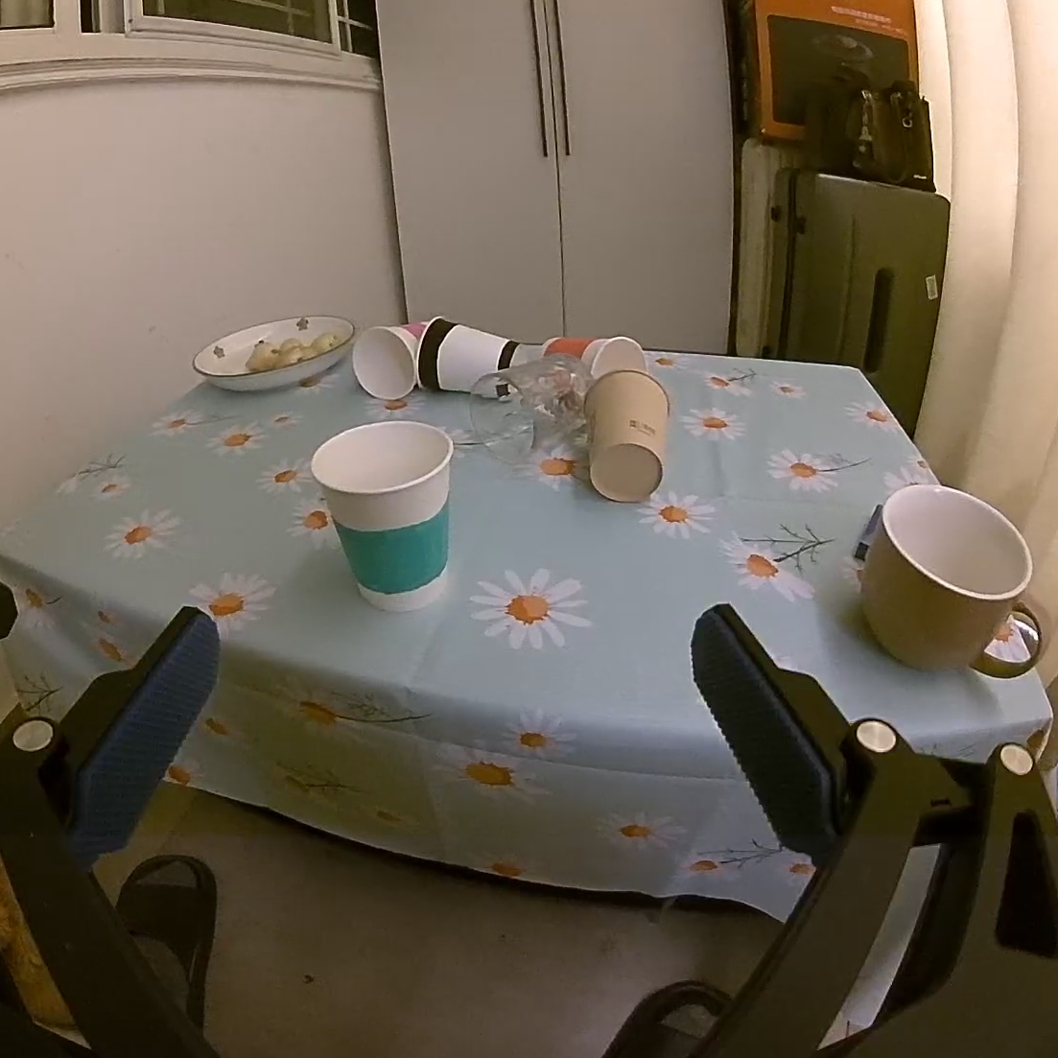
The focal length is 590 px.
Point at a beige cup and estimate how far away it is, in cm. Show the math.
Pixel: (626, 401)
Edges: (590, 434), (665, 434)
Span in the image = 665 − 590 = 75 px
Actual span ≈ 5.3 cm
Depth = focal length × actual span ÷ span in the image = 590 × 5.3 ÷ 75 = 41.7 cm
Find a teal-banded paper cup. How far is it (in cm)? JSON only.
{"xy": [381, 535], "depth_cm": 29.6}
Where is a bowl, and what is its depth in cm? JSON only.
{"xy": [231, 353], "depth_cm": 73.1}
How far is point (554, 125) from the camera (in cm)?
145.1
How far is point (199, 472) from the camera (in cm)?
49.9
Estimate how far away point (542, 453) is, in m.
0.47
